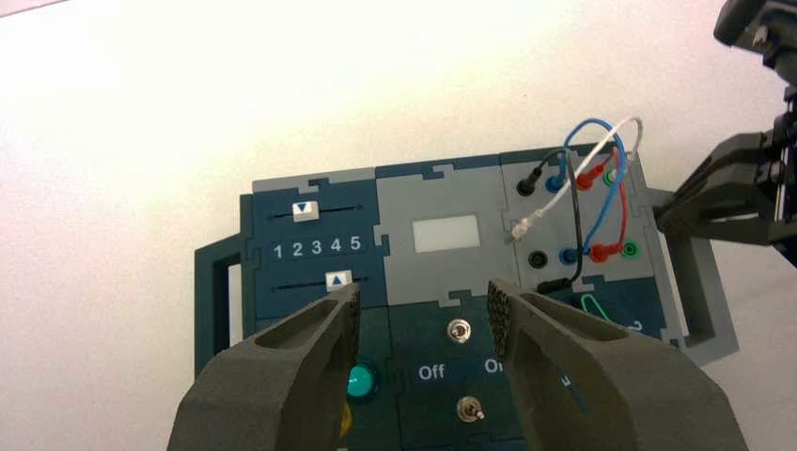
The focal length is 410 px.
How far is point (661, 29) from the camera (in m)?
0.45
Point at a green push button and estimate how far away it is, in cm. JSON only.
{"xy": [360, 381], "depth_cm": 27.9}
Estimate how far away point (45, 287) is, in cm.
41.0
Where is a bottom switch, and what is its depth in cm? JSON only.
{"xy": [471, 410], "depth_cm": 28.0}
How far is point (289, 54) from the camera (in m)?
0.46
